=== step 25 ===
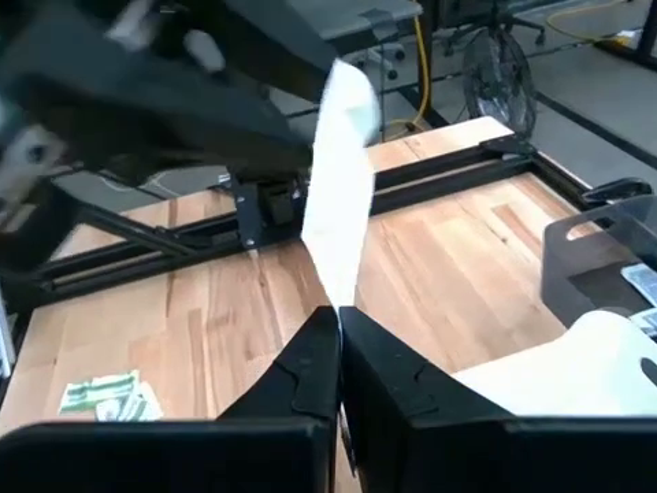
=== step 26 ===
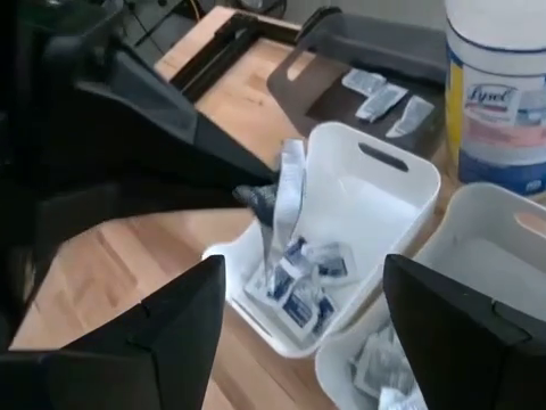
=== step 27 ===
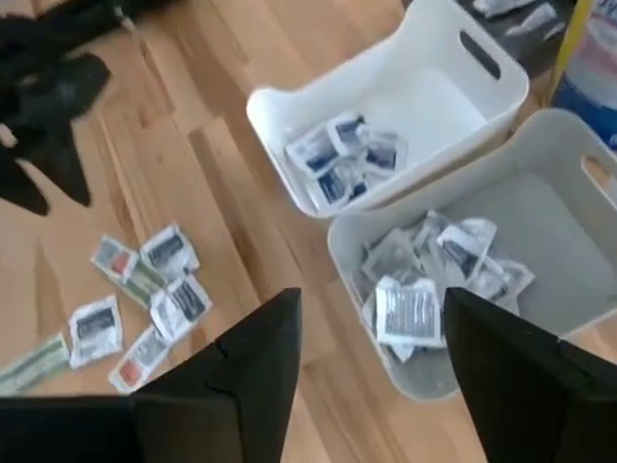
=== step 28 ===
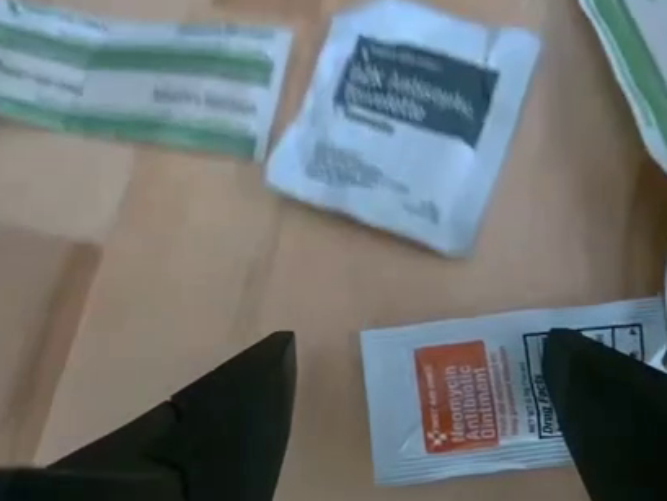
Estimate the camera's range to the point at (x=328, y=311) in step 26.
34.2 cm
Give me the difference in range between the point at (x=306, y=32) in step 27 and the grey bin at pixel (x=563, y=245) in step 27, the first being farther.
15.5 cm
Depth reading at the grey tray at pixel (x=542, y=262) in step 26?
29.0 cm
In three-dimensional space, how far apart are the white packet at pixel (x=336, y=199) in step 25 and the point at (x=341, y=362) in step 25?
5.4 cm
